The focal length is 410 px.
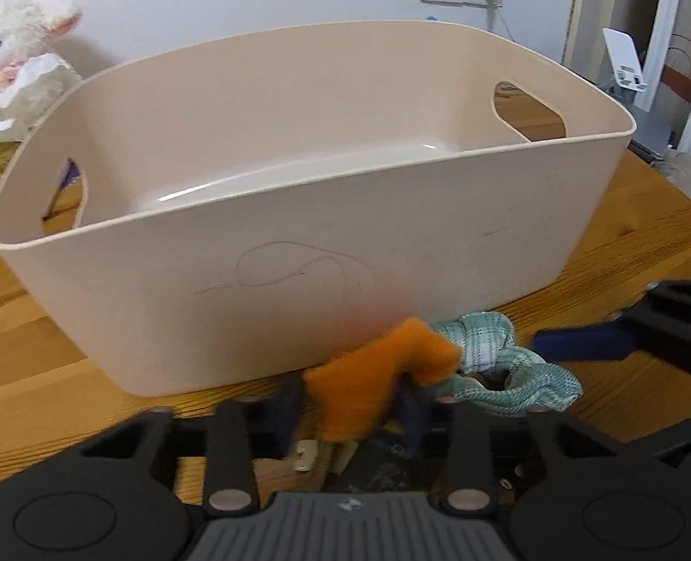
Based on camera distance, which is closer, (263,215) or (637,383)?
(263,215)

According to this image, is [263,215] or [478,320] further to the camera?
[478,320]

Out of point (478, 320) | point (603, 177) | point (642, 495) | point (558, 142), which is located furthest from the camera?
point (478, 320)

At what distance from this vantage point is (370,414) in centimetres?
14.3

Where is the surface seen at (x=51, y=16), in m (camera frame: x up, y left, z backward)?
(0.288, 0.319, -0.281)

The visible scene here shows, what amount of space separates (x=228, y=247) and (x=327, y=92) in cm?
21.8

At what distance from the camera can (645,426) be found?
0.168m

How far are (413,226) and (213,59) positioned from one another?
0.207 metres

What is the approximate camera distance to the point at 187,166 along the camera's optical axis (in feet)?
0.929

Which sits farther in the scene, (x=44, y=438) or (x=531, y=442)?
(x=44, y=438)

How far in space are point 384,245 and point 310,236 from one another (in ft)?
0.090

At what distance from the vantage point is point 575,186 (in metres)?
0.150

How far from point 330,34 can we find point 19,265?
251 mm

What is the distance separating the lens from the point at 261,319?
0.150m

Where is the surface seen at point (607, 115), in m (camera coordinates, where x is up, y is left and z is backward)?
(0.089, -0.139, -0.172)

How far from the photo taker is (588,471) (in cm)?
6.0

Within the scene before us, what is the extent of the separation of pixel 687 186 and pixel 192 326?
682 mm

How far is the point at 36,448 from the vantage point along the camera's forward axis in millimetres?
162

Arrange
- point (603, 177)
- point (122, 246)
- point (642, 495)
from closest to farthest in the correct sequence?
point (642, 495) < point (122, 246) < point (603, 177)

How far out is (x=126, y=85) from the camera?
22.6 cm

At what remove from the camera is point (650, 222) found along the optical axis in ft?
0.950

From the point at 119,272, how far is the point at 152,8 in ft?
1.562

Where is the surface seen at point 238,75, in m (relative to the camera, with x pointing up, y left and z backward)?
(0.145, 0.076, -0.256)
